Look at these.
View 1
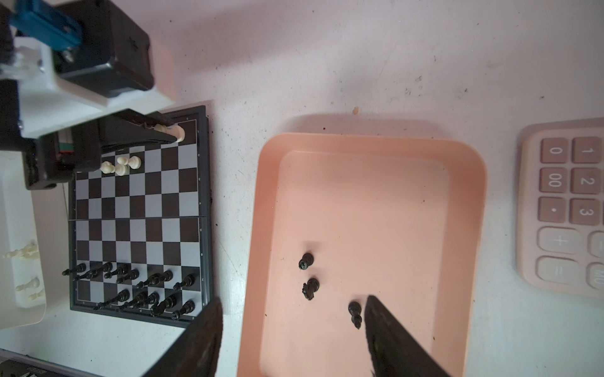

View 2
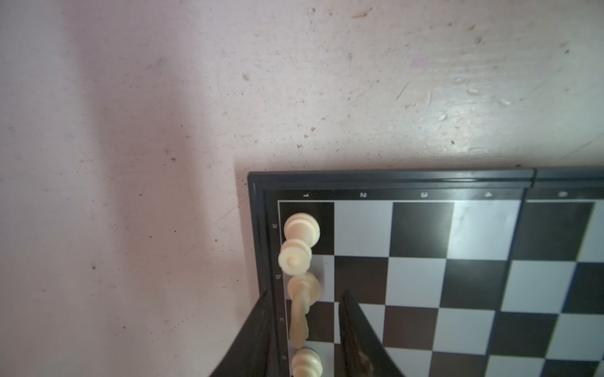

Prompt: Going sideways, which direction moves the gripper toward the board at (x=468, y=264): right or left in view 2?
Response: right

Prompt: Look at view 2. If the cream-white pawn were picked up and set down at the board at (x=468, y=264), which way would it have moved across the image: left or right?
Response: right

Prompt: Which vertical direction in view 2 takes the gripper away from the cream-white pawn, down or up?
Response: down

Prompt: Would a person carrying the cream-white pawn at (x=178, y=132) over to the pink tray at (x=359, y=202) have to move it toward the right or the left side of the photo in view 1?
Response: right

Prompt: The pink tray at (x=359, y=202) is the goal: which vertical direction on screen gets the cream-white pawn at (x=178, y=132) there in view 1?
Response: down

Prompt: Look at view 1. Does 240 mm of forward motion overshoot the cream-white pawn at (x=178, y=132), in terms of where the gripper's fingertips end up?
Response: Yes

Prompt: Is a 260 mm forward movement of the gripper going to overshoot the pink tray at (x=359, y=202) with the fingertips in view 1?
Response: Yes

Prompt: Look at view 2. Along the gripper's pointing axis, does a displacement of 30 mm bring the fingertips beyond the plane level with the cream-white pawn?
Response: Yes

